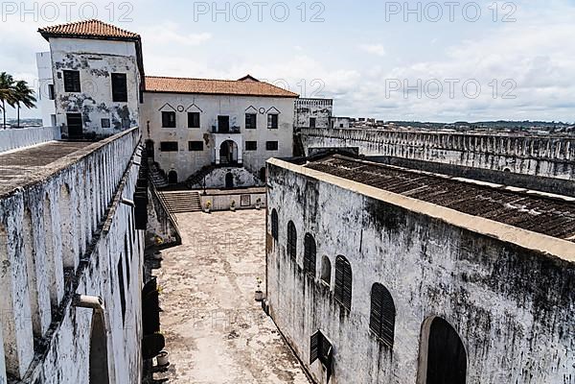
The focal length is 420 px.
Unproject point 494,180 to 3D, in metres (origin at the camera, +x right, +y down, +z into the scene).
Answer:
(5.50, -0.32, 11.24)

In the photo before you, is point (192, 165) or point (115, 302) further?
point (192, 165)

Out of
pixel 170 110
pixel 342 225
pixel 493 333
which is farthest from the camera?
pixel 170 110

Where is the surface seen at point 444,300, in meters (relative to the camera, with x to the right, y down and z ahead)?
(2.39, 1.64, 6.46)

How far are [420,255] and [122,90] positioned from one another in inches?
829

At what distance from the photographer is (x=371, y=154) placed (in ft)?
87.5

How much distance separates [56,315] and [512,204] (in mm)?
7094

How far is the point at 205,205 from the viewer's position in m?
30.5

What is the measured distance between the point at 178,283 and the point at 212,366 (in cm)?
613

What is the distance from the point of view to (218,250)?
21797mm

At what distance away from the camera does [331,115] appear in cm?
4812

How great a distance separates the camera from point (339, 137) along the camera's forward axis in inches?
1257

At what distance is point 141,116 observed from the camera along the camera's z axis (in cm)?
3406

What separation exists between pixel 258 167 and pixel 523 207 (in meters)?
32.6

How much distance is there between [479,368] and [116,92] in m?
22.7

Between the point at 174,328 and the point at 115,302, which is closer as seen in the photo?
the point at 115,302

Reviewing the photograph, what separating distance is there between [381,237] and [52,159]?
635 cm

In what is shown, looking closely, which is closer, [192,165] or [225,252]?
[225,252]

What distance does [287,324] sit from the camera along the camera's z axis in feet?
43.2

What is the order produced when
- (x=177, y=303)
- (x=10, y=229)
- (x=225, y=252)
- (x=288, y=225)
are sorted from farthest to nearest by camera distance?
(x=225, y=252) → (x=177, y=303) → (x=288, y=225) → (x=10, y=229)

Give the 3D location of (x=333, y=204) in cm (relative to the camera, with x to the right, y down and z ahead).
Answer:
(108, 28, 989)

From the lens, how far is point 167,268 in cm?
1908

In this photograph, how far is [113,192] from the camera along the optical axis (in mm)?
7551
